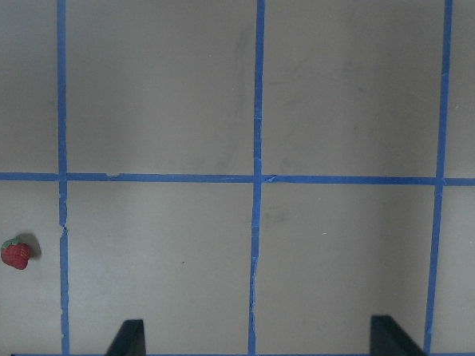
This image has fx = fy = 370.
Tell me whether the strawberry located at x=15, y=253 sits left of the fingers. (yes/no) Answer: Yes
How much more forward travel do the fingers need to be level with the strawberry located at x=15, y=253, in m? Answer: 0.271 m
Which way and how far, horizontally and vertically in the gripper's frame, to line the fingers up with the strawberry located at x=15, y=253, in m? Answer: Left: 0.265 m; down: 0.043 m
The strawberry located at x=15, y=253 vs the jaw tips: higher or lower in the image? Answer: Higher
